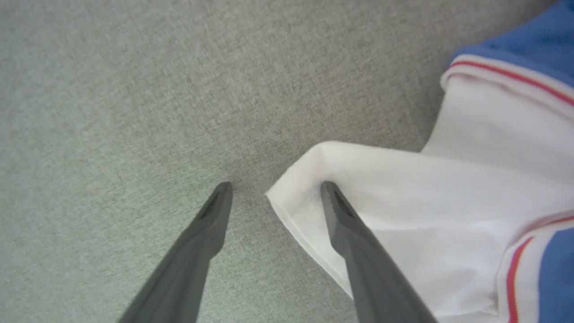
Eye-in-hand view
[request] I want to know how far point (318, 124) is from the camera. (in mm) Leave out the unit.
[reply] 99
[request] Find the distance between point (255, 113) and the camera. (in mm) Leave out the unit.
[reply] 101
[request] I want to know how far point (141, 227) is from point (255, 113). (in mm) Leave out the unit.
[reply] 84
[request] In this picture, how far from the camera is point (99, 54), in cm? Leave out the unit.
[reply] 10.5
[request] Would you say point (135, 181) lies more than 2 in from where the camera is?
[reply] Yes
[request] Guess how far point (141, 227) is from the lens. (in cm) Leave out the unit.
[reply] 11.4
